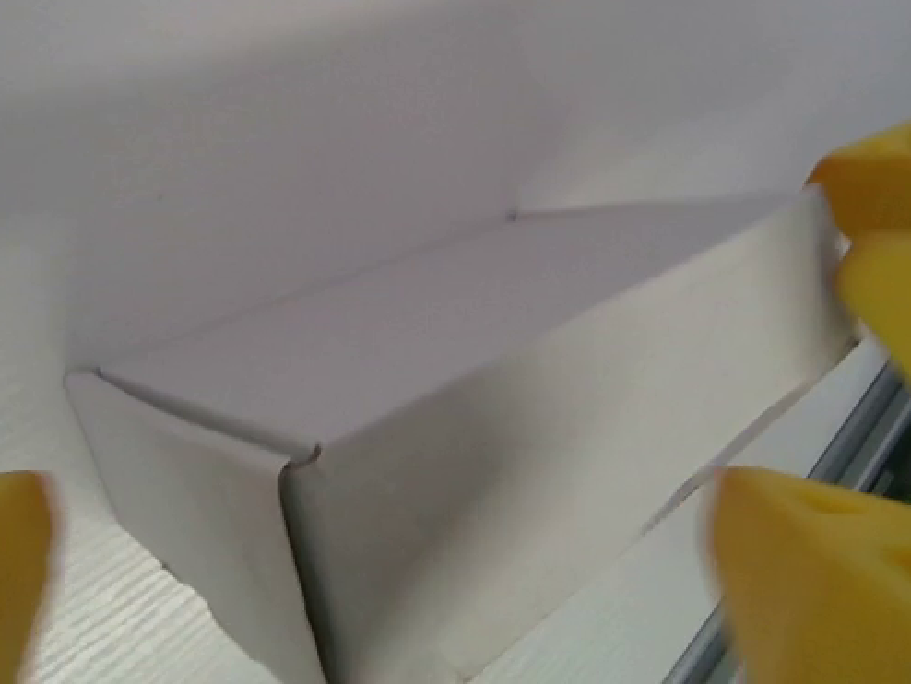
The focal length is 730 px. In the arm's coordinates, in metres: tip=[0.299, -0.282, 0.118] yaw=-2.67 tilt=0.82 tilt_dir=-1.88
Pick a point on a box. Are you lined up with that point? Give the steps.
Box: pixel (386, 463)
Going straight down, the gripper lands at: (368, 509)
Offset right in the picture ≈ 0.000 m
Offset up in the picture ≈ 0.007 m
Picture right, in the arm's axes = (cos(yaw), sin(yaw)) = (cos(-2.67), sin(-2.67)) = (-0.891, -0.454)
Picture up, in the arm's axes = (-sin(yaw), cos(yaw)) = (0.454, -0.891)
Move = offset right · picture right + offset up · picture up = 0.000 · (-0.891, -0.454) + 0.007 · (0.454, -0.891) = (0.003, -0.006) m
Goal = tip + move = (0.299, -0.282) + (0.003, -0.006) = (0.302, -0.288) m
Distance to move = √(0.003² + (-0.006)²) = 0.007 m
Lined up (within 0.02 m)? 0.007 < 0.02, so yes
